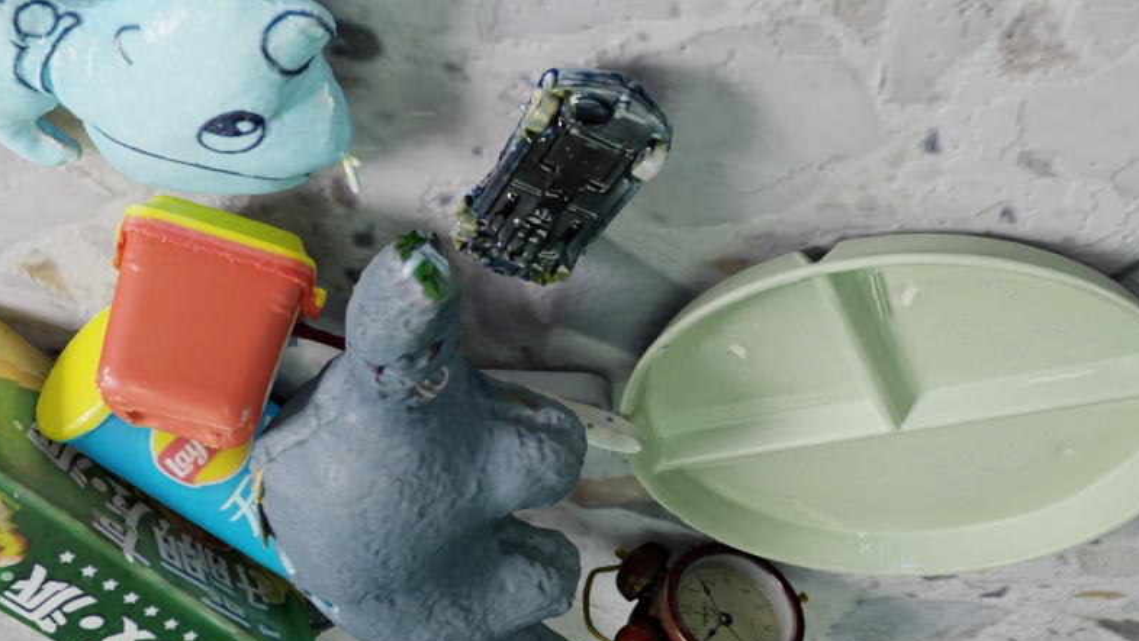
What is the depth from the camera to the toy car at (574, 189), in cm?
46.6
